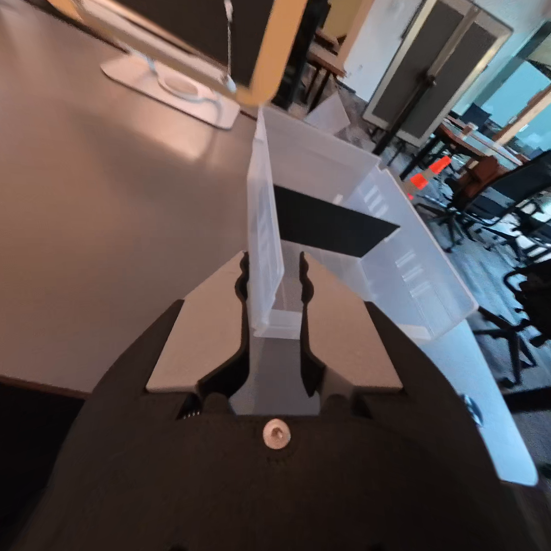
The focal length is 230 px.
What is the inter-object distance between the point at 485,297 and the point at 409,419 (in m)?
2.842

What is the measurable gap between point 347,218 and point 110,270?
0.265 metres

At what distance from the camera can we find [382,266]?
0.325 meters

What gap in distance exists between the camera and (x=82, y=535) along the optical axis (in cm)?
3.7

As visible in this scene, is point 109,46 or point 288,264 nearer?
point 288,264

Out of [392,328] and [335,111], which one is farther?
[335,111]

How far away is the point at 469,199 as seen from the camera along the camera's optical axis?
2124 mm

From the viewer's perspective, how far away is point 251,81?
363 mm

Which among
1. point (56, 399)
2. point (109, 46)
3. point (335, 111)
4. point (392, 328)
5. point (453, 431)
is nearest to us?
point (453, 431)

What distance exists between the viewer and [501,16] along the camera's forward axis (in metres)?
4.370

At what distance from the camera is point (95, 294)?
0.640 ft

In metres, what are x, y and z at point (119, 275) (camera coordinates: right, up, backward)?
(-0.143, 0.000, -0.212)

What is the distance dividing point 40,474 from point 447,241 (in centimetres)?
324.3

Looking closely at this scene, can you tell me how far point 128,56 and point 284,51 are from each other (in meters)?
0.329

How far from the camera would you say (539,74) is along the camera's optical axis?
437.8 centimetres

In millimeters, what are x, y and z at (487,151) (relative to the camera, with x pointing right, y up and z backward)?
(2191, 1279, -2387)

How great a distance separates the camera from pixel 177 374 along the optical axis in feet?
0.215
